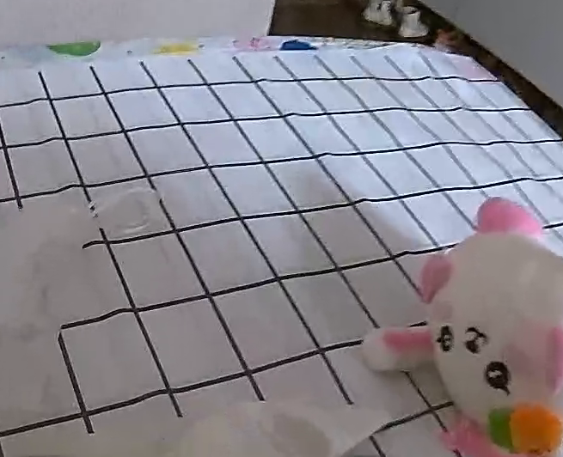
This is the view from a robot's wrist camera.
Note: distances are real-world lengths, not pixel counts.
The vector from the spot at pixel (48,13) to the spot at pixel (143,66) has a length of 77.8 cm.
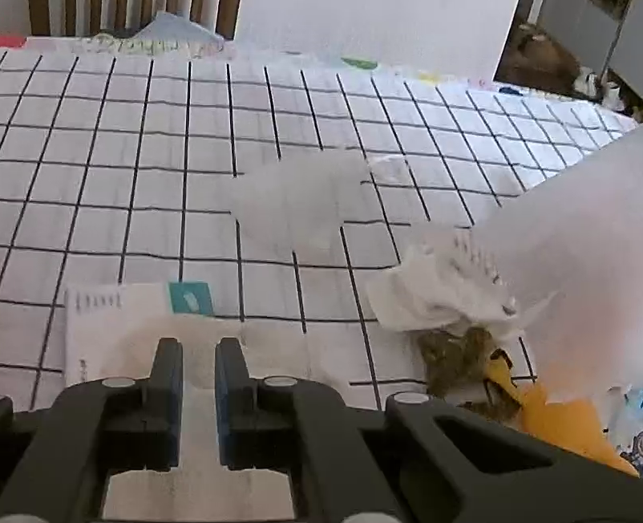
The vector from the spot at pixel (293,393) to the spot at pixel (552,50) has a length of 313.2 cm.
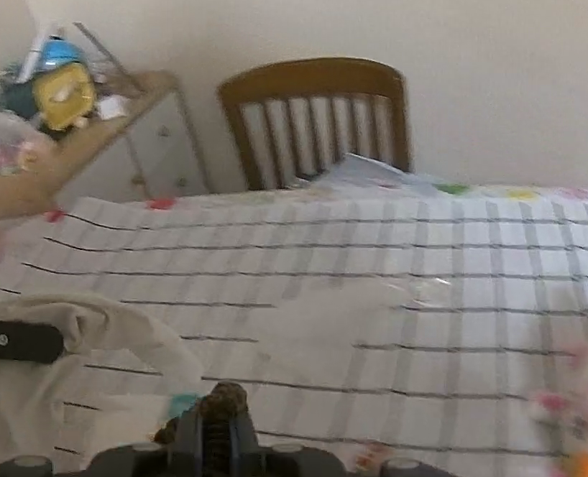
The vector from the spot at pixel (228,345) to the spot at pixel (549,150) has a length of 108.6 cm.
